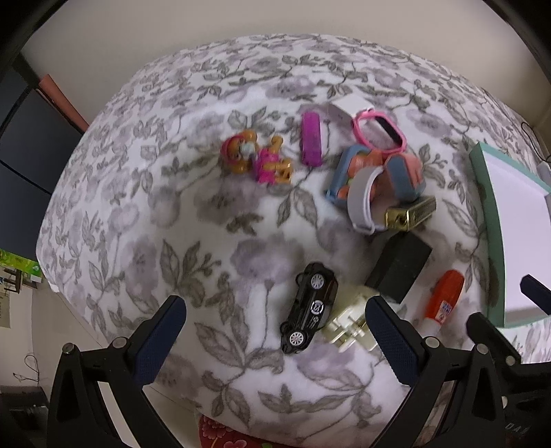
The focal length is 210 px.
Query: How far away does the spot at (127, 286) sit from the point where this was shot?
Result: roughly 19.8 centimetres
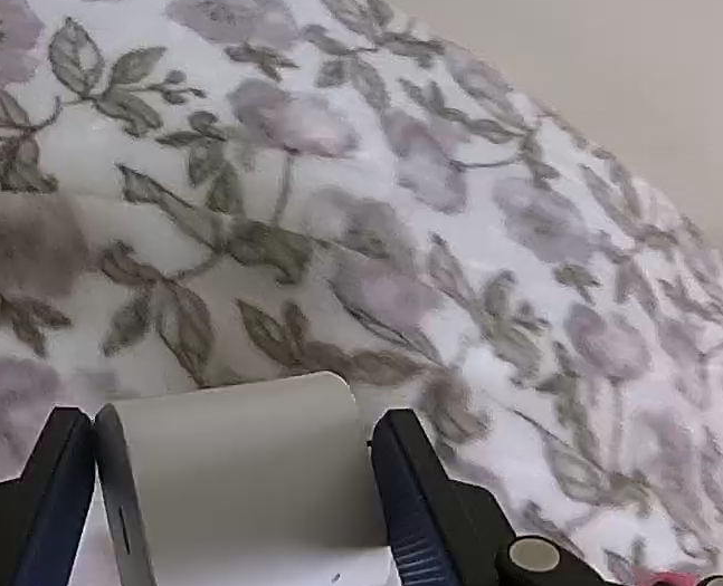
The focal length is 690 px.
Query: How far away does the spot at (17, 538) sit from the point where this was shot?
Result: roughly 7.4 centimetres
